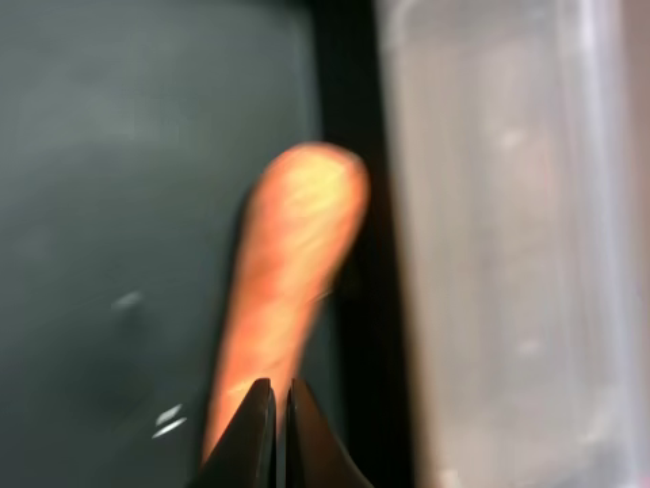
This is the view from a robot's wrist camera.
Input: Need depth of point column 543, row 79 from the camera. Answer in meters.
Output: 0.273 meters, roughly.
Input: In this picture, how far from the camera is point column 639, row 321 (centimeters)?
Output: Approximately 29.6 centimeters.
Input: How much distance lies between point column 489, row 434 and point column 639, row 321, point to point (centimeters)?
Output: ~13.2 centimeters
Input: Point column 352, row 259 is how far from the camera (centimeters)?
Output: 20.2 centimeters, roughly.
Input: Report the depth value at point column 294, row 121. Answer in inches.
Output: About 7.4 inches from the camera.
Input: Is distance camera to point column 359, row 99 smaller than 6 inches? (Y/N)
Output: N
